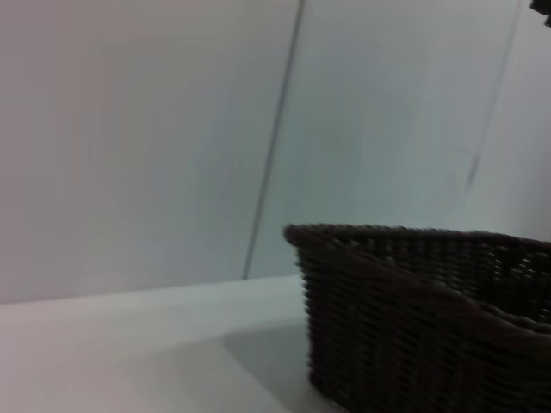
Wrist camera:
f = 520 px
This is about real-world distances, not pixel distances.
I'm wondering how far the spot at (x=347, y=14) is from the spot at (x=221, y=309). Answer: approximately 30 centimeters
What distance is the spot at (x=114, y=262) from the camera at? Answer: approximately 44 centimeters
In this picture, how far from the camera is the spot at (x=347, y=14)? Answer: approximately 49 centimeters
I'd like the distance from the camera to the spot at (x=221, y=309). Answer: approximately 50 centimeters
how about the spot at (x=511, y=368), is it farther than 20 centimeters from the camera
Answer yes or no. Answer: yes
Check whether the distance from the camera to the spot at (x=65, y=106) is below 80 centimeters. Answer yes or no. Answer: yes
